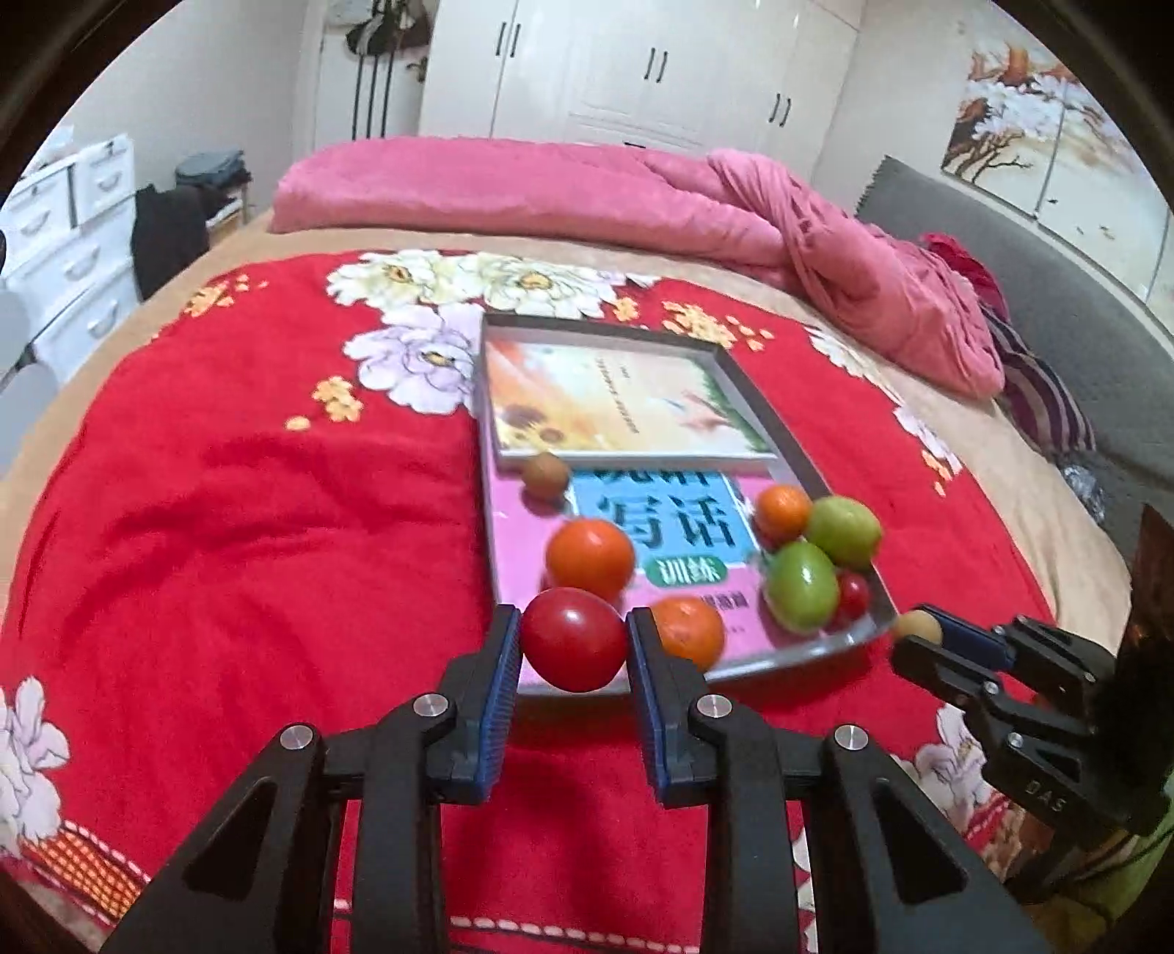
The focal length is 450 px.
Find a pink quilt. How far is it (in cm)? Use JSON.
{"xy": [735, 210], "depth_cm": 67.7}
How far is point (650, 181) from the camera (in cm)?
67.7
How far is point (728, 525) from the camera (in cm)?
27.2
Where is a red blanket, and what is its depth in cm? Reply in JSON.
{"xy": [254, 548], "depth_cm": 19.8}
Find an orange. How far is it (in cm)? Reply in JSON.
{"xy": [588, 555], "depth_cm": 19.3}
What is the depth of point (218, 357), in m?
0.27
